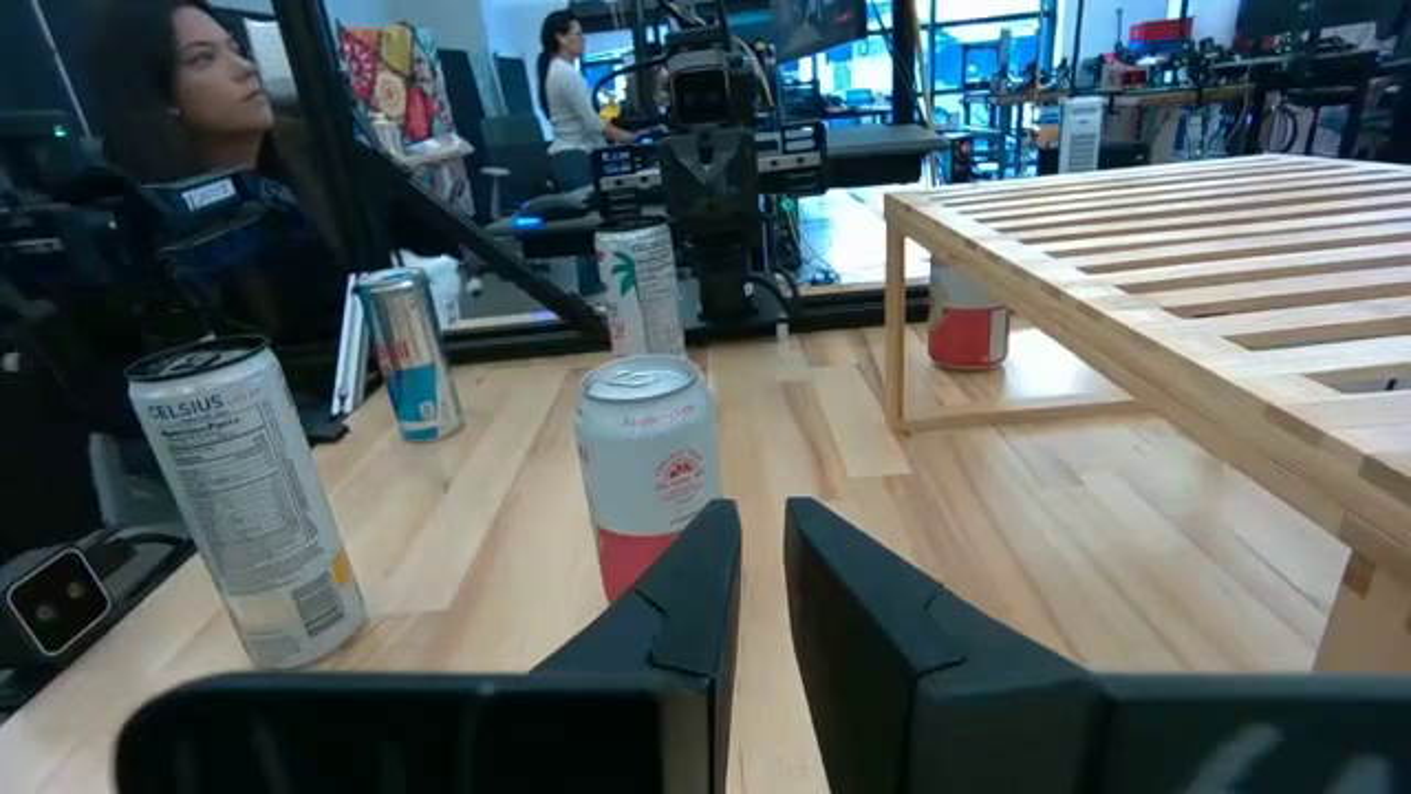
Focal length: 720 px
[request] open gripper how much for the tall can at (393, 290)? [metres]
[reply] 0.049 metres.
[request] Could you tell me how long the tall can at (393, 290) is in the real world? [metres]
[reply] 0.141 metres.
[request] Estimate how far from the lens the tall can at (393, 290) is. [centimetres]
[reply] 54.8 centimetres.
